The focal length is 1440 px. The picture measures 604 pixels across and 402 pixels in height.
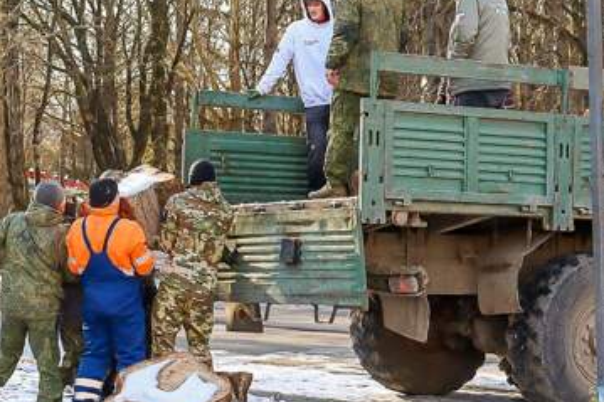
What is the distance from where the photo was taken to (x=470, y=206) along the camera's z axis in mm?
9242

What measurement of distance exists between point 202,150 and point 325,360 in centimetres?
348

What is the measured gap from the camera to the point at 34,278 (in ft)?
30.4

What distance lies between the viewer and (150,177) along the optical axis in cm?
1017

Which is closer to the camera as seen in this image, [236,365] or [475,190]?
[475,190]

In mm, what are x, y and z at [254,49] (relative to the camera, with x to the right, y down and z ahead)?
(-1141, -3668, 34766)

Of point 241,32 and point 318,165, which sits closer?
point 318,165

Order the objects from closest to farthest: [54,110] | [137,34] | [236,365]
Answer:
[236,365] → [137,34] → [54,110]

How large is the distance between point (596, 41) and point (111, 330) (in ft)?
11.6

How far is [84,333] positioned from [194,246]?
910 mm

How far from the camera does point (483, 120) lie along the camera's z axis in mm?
9296

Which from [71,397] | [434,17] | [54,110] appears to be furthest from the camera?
[54,110]

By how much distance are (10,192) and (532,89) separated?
1149 centimetres

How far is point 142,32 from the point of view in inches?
1248

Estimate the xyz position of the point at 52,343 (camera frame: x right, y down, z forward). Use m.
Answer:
(-1.60, 0.92, 9.25)

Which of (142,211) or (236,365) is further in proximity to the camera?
(236,365)

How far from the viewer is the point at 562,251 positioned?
10.4 metres

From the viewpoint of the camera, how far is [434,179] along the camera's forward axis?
9.07 m

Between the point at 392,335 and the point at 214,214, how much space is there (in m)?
2.44

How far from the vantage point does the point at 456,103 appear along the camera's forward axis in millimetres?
10159

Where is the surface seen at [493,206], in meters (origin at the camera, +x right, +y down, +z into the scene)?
(1.24, 0.03, 9.33)

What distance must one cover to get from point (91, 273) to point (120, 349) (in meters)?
0.52

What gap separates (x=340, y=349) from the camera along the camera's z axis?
15.1m
